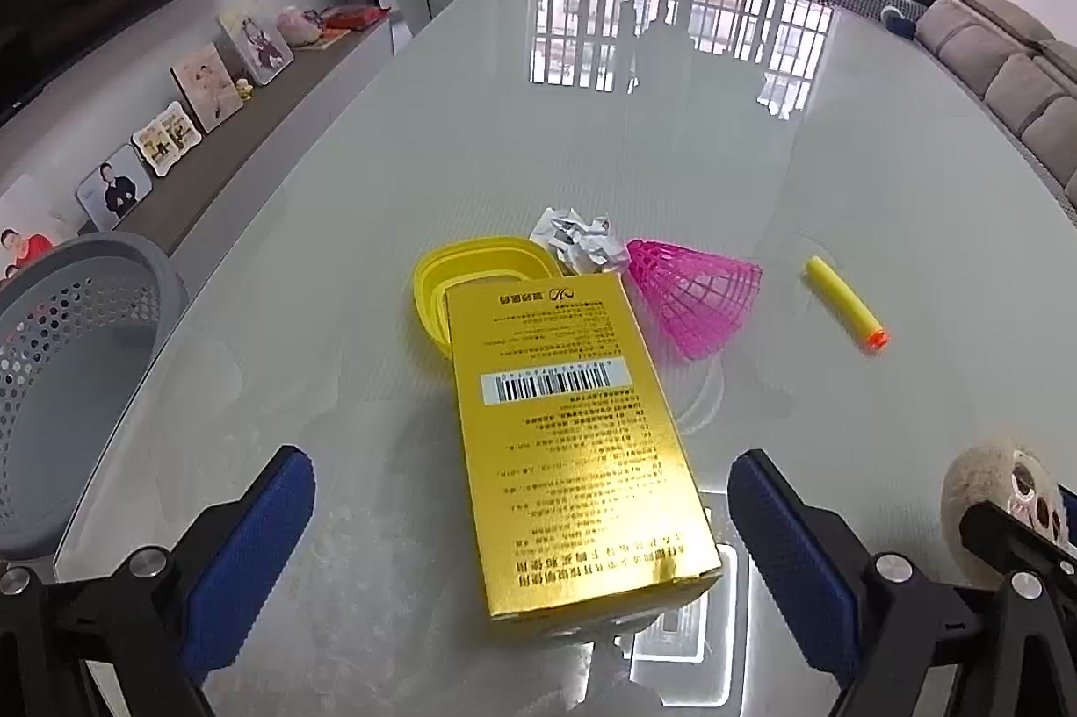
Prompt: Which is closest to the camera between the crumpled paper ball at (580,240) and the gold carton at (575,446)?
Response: the gold carton

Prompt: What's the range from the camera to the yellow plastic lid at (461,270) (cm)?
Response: Maybe 28.1 cm.

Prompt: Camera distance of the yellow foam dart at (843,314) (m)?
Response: Roughly 0.280 m from the viewpoint.

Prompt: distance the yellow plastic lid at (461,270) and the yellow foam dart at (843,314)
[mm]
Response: Best guess: 224 mm.

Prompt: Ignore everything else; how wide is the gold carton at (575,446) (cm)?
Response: It's about 6.3 cm across.

